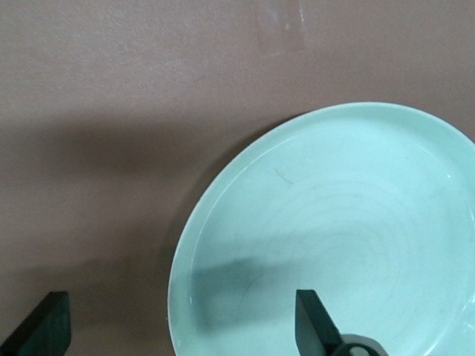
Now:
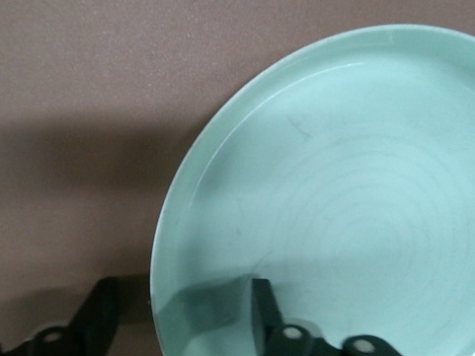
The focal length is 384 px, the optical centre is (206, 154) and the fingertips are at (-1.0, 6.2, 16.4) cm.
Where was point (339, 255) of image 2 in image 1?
[316, 276]
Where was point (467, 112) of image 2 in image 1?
[418, 161]
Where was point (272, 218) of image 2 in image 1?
[262, 248]
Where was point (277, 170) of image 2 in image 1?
[265, 210]
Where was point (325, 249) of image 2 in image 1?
[305, 272]
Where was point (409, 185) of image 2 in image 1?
[372, 220]
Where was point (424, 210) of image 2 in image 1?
[384, 239]
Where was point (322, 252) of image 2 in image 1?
[302, 274]
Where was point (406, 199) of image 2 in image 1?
[370, 231]
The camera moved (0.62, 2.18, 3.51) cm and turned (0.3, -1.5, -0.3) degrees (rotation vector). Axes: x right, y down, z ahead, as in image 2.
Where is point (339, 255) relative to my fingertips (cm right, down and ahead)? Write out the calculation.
Same point in image 1: (316, 276)
Lens distortion: small
With the camera's turn undone = (316, 276) rotated by (-0.3, 1.5, 0.3) degrees = (327, 280)
Disparity in y = 280 − 255 = 25 px
Pixels from centre = 280 − 154 = 126 px
Depth = (focal length × move down − pixels from centre × move ahead) / disparity = (384 × 2.18 − 126 × 3.51) / 25 = (837.12 − 442.26) / 25 = 394.86 / 25 = 15.8 cm
Right of the camera = (x − centre x) × depth / focal length = (339 − 206) × 15.8 / 384 = 5.5 cm
Down from the camera = (y − centre y) × depth / focal length = (255 − 154) × 15.8 / 384 = 4.2 cm
Offset = (right, down, depth) − fingertips = (5.5, 4.2, 15.8) − (-1.0, 6.2, 16.4) = (6.5, -2.0, -0.6) cm
Between the fingers? no
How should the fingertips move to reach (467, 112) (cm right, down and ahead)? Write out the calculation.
Same point in image 1: (418, 161)
Lens distortion: small
With the camera's turn undone = (418, 161) rotated by (-0.3, 1.5, 0.3) degrees = (431, 164)
Disparity in y = 164 − 112 = 52 px
Pixels from centre = 164 − 154 = 10 px
Depth = (focal length × move down − pixels from centre × move ahead) / disparity = (384 × 2.18 − 10 × 3.51) / 52 = (837.12 − 35.1) / 52 = 802.02 / 52 = 15.4 cm
Right of the camera = (x − centre x) × depth / focal length = (467 − 206) × 15.4 / 384 = 10.5 cm
Down from the camera = (y − centre y) × depth / focal length = (112 − 154) × 15.4 / 384 = -1.7 cm
Offset = (right, down, depth) − fingertips = (10.5, -1.7, 15.4) − (-1.0, 6.2, 16.4) = (11.5, -7.9, -1.0) cm
Between the fingers? no
